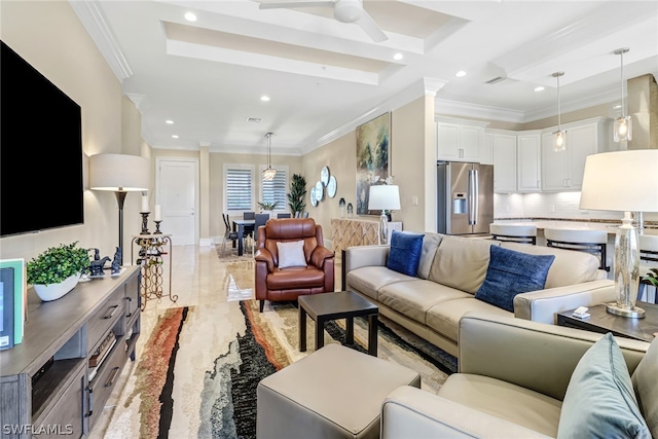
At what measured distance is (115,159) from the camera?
9.12 ft

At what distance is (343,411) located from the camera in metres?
1.16

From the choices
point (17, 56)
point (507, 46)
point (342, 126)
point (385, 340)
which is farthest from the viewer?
point (342, 126)

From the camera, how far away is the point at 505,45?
3.50m

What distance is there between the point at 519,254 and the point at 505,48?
102 inches

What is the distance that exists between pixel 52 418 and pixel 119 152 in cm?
345

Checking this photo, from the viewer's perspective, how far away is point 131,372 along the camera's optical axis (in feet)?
7.16

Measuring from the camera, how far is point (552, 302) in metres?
1.75

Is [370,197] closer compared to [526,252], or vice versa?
[526,252]

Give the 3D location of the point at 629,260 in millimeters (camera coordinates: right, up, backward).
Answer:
(1549, -212, -1657)

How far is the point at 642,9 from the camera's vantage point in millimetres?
2688

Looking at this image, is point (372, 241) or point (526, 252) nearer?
point (526, 252)

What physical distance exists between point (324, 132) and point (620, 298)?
6604mm

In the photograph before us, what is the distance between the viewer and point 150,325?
3.03 metres

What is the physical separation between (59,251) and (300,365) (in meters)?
1.35

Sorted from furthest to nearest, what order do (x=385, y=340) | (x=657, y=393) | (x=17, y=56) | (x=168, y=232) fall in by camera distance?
(x=168, y=232) → (x=385, y=340) → (x=17, y=56) → (x=657, y=393)

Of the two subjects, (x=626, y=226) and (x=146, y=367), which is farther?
(x=146, y=367)

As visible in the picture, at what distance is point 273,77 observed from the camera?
429cm

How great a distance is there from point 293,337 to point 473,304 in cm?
147

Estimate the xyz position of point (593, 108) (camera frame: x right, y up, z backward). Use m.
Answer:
(4.09, 1.72, -4.97)

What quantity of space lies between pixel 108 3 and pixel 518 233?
4937 mm

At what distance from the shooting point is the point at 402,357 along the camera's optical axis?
7.86ft

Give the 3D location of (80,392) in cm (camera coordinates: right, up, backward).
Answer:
(-107, -74, -138)
